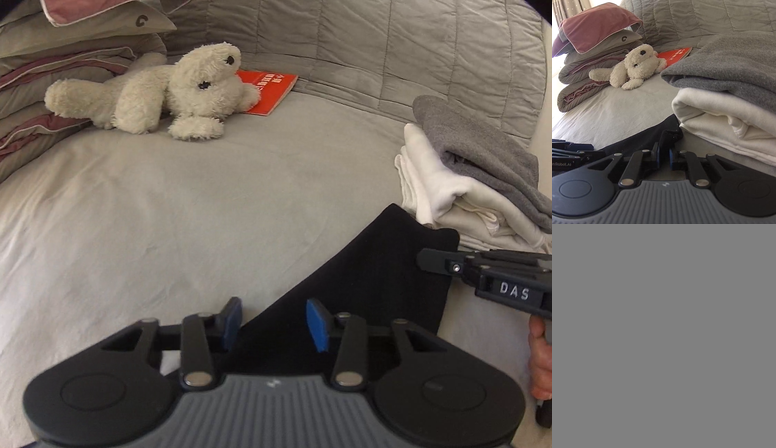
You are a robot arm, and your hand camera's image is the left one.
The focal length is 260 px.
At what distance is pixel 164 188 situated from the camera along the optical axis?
0.745 feet

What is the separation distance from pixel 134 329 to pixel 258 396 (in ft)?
0.19

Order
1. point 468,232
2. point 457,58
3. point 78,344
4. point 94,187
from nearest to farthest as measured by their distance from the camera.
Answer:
point 78,344 < point 468,232 < point 94,187 < point 457,58

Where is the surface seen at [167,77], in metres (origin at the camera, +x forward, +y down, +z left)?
(0.289, -0.238, 0.152)

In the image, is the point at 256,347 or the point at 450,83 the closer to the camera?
the point at 256,347

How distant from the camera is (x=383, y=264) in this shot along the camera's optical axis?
0.18 metres

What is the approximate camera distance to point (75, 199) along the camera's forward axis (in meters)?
0.21

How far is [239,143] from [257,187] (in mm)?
88

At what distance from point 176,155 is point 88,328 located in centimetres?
20.2

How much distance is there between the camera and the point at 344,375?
0.205 feet

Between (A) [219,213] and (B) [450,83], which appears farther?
(B) [450,83]

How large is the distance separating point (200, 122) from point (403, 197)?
256mm

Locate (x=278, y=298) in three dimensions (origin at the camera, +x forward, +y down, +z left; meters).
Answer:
(0.167, 0.035, -0.002)

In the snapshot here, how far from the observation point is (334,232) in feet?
0.69

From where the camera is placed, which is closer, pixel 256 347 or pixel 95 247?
pixel 256 347

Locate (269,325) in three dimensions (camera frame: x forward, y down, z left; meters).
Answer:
(0.148, 0.048, 0.003)

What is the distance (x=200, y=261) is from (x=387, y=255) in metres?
0.14

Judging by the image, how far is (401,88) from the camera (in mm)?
391

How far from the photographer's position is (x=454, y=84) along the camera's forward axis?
34.4 centimetres

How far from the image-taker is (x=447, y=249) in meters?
0.18

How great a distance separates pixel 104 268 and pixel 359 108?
0.45 m

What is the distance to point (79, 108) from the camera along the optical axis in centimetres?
26.5

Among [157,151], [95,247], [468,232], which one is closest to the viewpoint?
[95,247]
